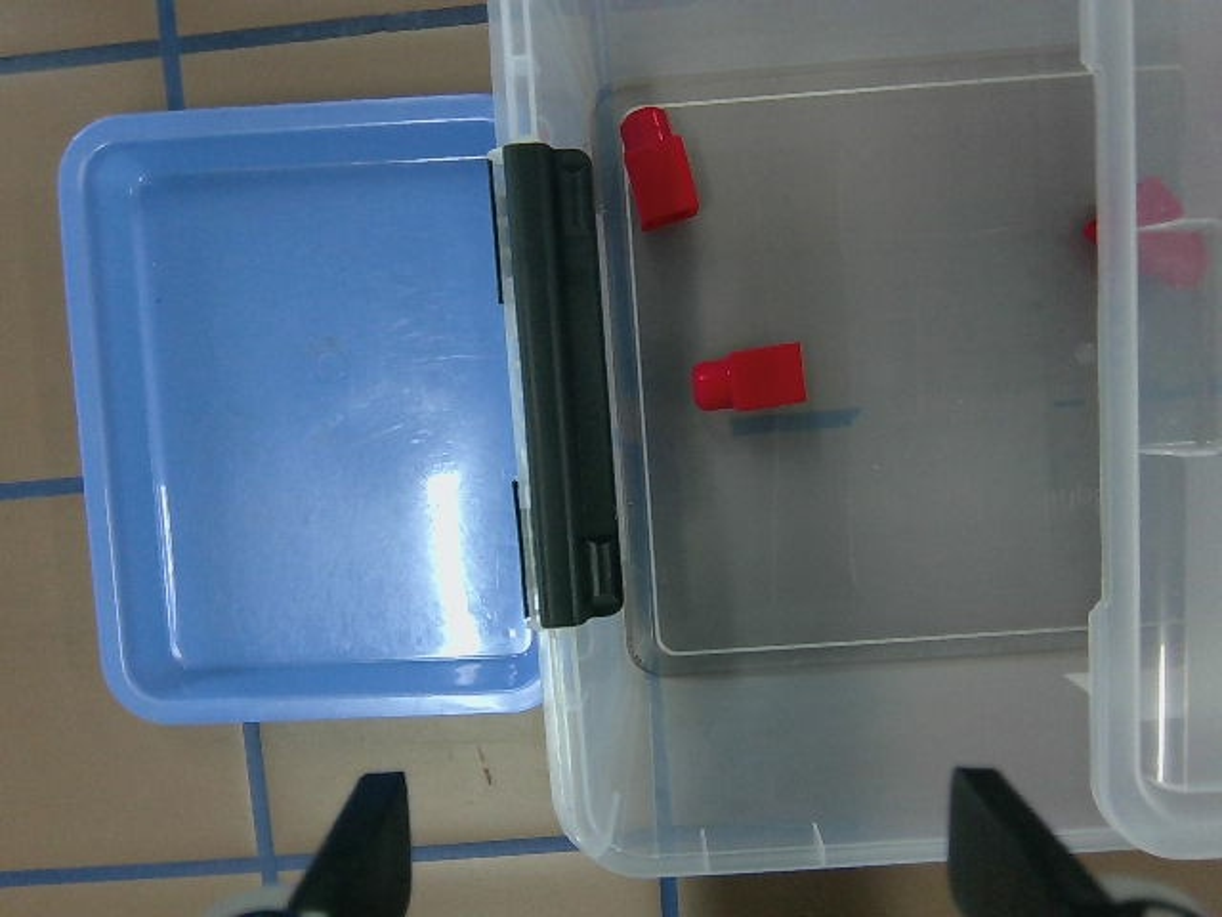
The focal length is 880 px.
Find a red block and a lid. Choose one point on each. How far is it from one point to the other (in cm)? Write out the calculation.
Red block: pixel (655, 153), depth ≈ 45.5 cm
Lid: pixel (291, 367), depth ≈ 50.6 cm
Gap across the image ≈ 23.2 cm
Depth gap = 50.6 - 45.5 = 5.1 cm
Distance = √(gap across the image² + depth gap²) = √(23.2² + 5.1²) = 23.8 cm
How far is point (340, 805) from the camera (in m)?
0.525
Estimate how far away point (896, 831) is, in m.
0.350
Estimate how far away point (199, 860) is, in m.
0.531
